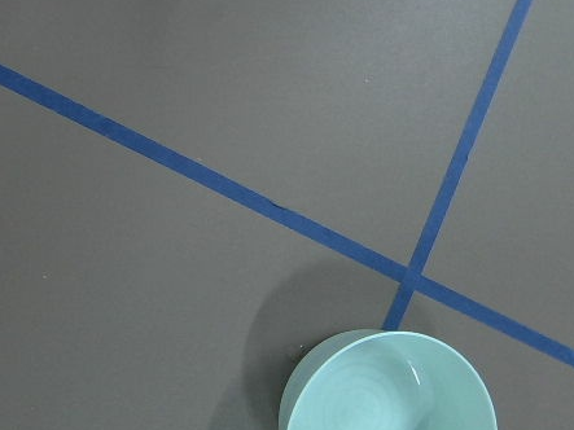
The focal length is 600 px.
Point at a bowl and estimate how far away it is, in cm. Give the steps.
Location: (369, 387)
Edge pixels: (285, 388), (485, 388)
Span in the image = 485 - 285 = 200 px
True span ~ 10.5 cm
Depth = focal length * true span / span in the image = 600 * 10.5 / 200 = 31.5 cm
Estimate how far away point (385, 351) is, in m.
0.345
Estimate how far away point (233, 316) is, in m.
0.343
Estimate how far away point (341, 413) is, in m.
0.346
